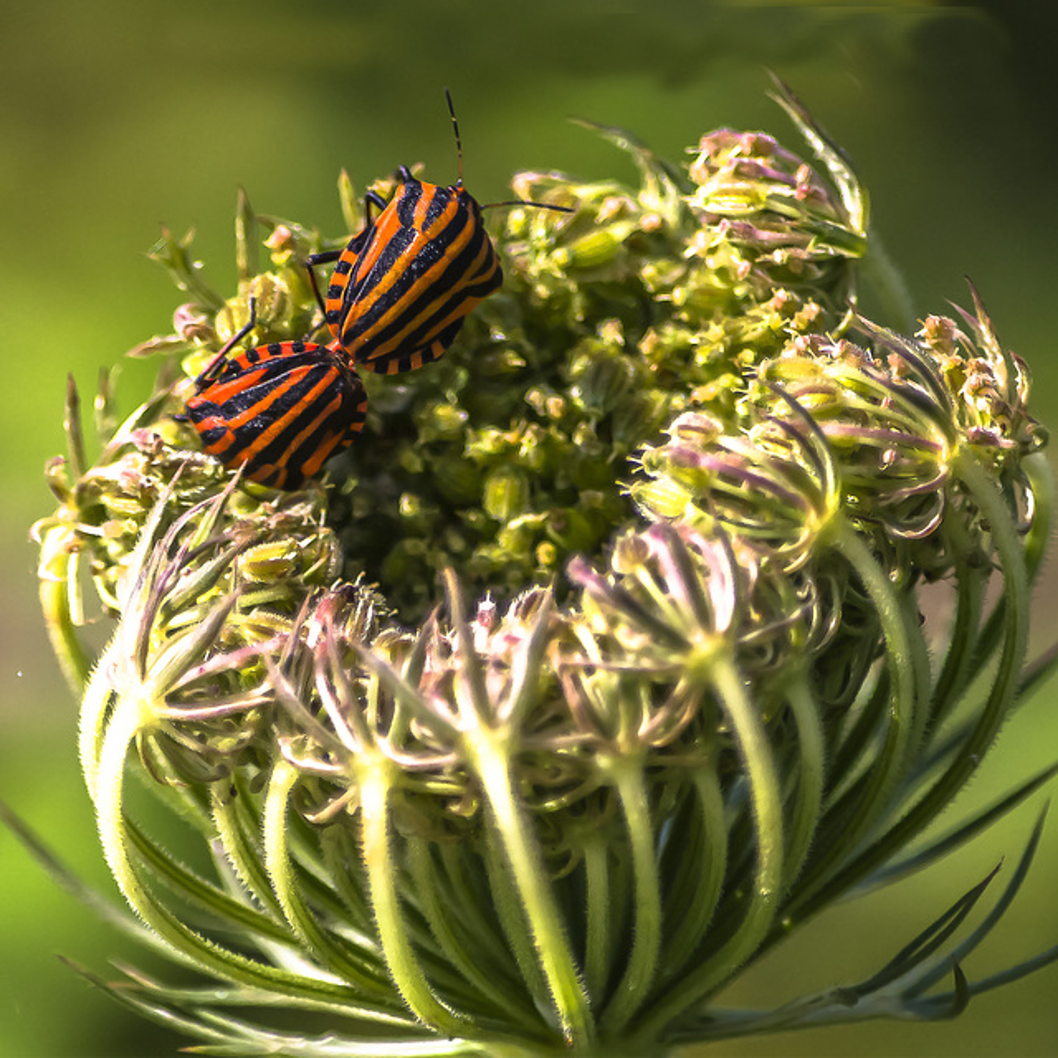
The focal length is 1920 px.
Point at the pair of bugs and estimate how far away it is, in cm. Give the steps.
Pixel: (366, 333)
Edges: (223, 462), (478, 204)
Apparent size = sqrt((478 - 223)^2 + (462 - 204)^2) = 363 px
True size ≈ 1.8 cm
Depth = focal length * true size / apparent size = 1920 * 1.8 / 363 = 9.5 cm
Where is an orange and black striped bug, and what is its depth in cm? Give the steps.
Pixel: (412, 273)
Edges: (352, 359), (458, 124)
Apparent size = sqrt((458 - 352)^2 + (359 - 124)^2) = 258 px
True size ≈ 1.3 cm
Depth = focal length * true size / apparent size = 1920 * 1.3 / 258 = 9.7 cm
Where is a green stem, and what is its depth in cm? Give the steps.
Pixel: (992, 701)
Edges: (804, 916), (1002, 496)
Apparent size = sqrt((1002 - 804)^2 + (916 - 496)^2) = 464 px
True size ≈ 2.2 cm
Depth = focal length * true size / apparent size = 1920 * 2.2 / 464 = 9.1 cm
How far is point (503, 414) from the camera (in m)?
0.10
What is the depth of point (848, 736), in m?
0.09
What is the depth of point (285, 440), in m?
0.09
